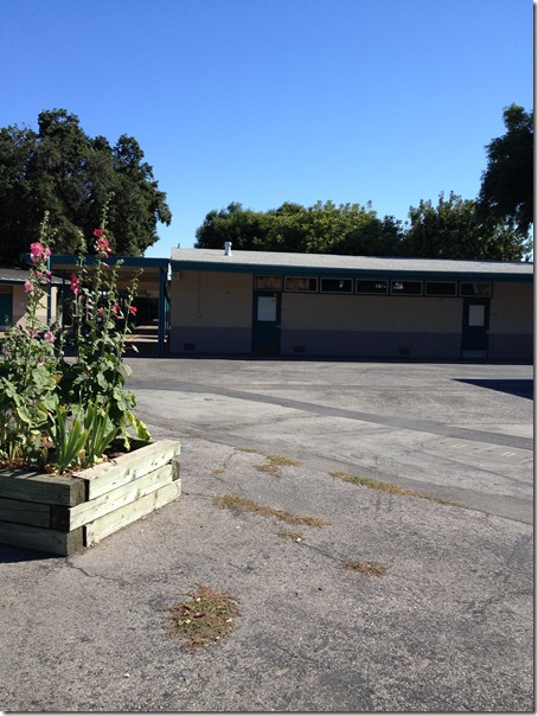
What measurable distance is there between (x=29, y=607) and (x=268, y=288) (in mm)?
20723

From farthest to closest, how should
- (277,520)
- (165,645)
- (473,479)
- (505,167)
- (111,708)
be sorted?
1. (505,167)
2. (473,479)
3. (277,520)
4. (165,645)
5. (111,708)

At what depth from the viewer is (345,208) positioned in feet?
156

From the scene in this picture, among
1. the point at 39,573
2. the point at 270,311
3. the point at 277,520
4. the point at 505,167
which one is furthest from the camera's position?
the point at 505,167

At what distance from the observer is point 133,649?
3342 millimetres

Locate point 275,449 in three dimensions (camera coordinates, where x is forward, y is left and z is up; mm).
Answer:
(8219, -82, -1154)

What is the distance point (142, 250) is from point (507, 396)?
39435 millimetres

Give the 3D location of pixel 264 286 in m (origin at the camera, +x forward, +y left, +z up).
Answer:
(24.05, 0.15, 2.64)

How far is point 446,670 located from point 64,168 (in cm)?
4510

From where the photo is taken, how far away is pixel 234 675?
3121 mm

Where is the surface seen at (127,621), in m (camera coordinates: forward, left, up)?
(3.62, 0.78, -1.46)

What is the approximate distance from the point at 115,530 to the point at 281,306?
64.1 feet

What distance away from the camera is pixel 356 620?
372cm

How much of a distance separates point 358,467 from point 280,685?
451 cm

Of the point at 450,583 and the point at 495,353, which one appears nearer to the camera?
the point at 450,583

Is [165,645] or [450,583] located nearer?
[165,645]

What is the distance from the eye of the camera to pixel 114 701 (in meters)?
2.90

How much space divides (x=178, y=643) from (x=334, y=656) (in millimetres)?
809

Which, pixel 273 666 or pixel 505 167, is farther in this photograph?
pixel 505 167

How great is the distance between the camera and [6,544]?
4.64 m

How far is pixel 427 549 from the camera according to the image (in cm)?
491

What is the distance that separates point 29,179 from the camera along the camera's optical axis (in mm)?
42188

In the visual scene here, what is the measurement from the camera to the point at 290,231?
46688 mm
